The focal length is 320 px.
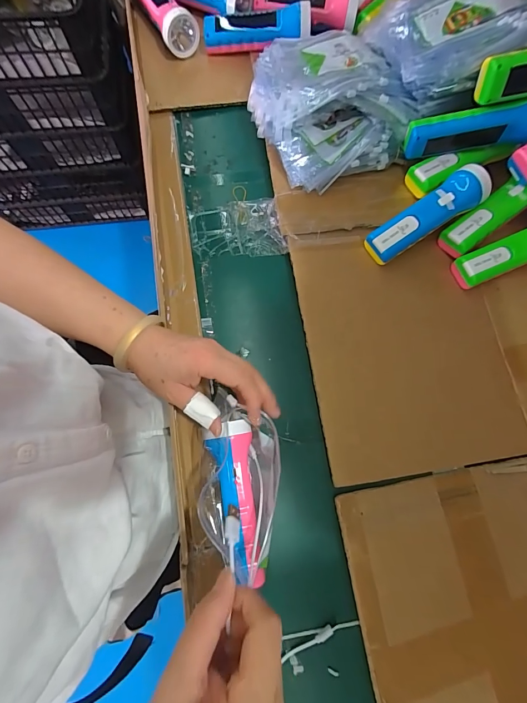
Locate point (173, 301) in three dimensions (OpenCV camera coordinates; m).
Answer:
(-0.120, -0.066, 0.428)

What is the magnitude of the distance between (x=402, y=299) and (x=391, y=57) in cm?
31.1

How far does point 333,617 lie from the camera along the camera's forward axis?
337mm

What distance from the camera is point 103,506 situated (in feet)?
0.85

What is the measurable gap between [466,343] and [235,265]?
0.32m

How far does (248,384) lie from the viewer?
0.934ft

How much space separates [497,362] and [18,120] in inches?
47.52

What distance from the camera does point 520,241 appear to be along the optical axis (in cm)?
41.0

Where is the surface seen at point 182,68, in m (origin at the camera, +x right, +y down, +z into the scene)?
(-0.134, -0.464, 0.527)

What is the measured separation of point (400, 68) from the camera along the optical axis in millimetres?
406

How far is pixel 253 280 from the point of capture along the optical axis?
43.1 centimetres

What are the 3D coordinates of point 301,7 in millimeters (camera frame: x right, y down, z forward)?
(54, -499, 466)

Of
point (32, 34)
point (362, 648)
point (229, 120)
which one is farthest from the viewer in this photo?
point (32, 34)

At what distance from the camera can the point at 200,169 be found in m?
0.48

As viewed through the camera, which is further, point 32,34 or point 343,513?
point 32,34

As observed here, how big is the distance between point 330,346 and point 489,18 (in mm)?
425

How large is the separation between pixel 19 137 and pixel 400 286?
1091mm

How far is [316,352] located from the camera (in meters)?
0.40

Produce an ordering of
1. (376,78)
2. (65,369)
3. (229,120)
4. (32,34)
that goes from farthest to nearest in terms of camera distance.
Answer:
(32,34), (229,120), (376,78), (65,369)

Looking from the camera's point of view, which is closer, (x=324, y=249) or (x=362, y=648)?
(x=362, y=648)

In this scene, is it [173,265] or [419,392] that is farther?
[173,265]

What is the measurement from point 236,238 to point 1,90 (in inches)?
32.20

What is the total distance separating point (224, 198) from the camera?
1.528 feet
